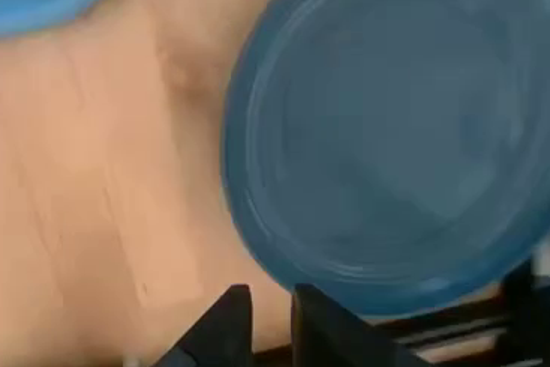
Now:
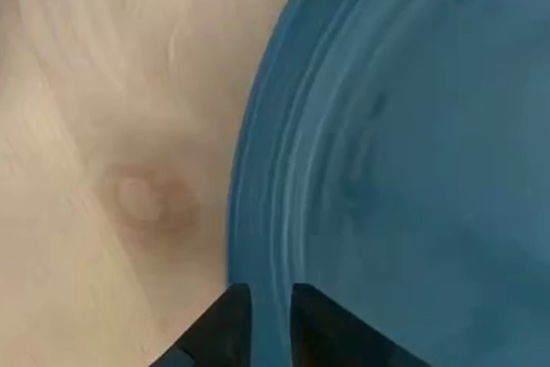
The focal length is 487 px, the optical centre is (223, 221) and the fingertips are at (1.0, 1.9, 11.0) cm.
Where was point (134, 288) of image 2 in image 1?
[168, 125]
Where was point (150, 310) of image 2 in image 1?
[174, 139]
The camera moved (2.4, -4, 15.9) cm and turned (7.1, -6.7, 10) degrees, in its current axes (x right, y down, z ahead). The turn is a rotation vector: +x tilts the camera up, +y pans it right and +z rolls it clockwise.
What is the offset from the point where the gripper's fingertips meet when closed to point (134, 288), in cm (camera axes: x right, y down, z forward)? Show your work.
In image 1: (168, 125)
Lens distortion: small
With the camera's turn undone = (168, 125) rotated by (-7.1, 6.7, -10) degrees = (215, 193)
Parallax in y = 193 - 288 = -95 px
Pixels from centre = 193 - 221 = -28 px
Depth = (focal length * move down - pixels from centre * move ahead) / parallax = (487 * (-4) - (-28) * 15.9) / (-95) = (-1948 - (-445.2)) / (-95) = -1502.8 / (-95) = 15.8 cm
Right of the camera = (x - centre x) * depth / focal length = (134 - 223) * 15.8 / 487 = -2.9 cm
Down from the camera = (y - centre y) * depth / focal length = (288 - 221) * 15.8 / 487 = 2.2 cm
From the fingertips = (right, down, depth) - fingertips = (-2.9, 2.2, 15.8) - (1.0, 1.9, 11.0) = (-3.9, 0.3, 4.8) cm
Would closing now pinch that exact spot? no
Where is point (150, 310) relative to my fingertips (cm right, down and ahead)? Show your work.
In image 1: (174, 139)
Lens distortion: small
With the camera's turn undone = (174, 139) rotated by (-7.1, 6.7, -10) degrees = (223, 205)
Parallax in y = 205 - 310 = -105 px
Pixels from centre = 205 - 221 = -16 px
Depth = (focal length * move down - pixels from centre * move ahead) / parallax = (487 * (-4) - (-16) * 15.9) / (-105) = (-1948 - (-254.4)) / (-105) = -1693.6 / (-105) = 16.1 cm
Right of the camera = (x - centre x) * depth / focal length = (150 - 223) * 16.1 / 487 = -2.4 cm
Down from the camera = (y - centre y) * depth / focal length = (310 - 221) * 16.1 / 487 = 2.9 cm
From the fingertips = (right, down, depth) - fingertips = (-2.4, 2.9, 16.1) - (1.0, 1.9, 11.0) = (-3.4, 1.0, 5.1) cm
Would closing now pinch that exact spot? no
